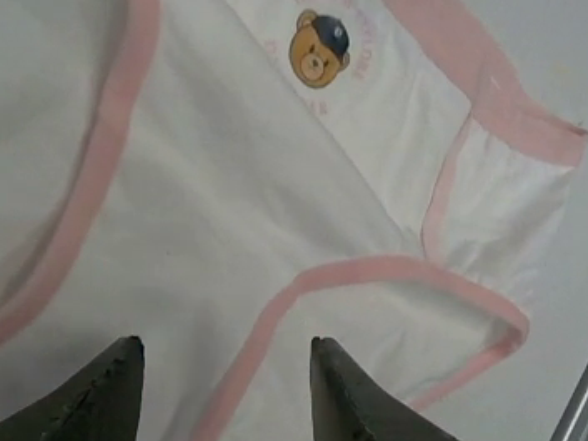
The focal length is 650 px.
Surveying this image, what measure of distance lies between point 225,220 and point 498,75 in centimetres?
14.1

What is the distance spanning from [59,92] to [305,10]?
0.267 ft

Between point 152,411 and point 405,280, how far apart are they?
0.110m

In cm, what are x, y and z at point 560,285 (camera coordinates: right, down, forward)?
(13.3, 3.3, 32.9)

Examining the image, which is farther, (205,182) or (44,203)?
(205,182)

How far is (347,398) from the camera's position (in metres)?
0.104

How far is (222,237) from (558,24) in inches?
7.60

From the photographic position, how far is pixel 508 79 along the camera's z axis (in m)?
0.274

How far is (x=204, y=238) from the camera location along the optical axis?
18.8 centimetres

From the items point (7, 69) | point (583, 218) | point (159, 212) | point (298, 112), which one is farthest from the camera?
point (583, 218)

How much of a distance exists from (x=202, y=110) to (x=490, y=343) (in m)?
0.183

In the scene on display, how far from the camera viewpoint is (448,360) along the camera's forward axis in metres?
0.277

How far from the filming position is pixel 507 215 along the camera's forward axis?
0.288 metres

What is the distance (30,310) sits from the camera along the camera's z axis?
0.521 ft

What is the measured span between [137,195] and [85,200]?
0.047ft

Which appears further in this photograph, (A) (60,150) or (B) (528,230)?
(B) (528,230)

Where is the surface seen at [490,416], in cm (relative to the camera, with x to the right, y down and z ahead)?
(9.2, 9.2, 30.5)

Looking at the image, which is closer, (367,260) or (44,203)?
(44,203)

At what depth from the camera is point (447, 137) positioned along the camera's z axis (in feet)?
0.826

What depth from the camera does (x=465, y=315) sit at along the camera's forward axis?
0.280m

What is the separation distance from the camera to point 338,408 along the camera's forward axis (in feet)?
0.329

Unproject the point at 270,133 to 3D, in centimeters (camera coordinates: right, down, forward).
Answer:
(-0.7, -2.6, 19.8)

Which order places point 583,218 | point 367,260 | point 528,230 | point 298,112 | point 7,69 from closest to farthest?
1. point 7,69
2. point 298,112
3. point 367,260
4. point 528,230
5. point 583,218
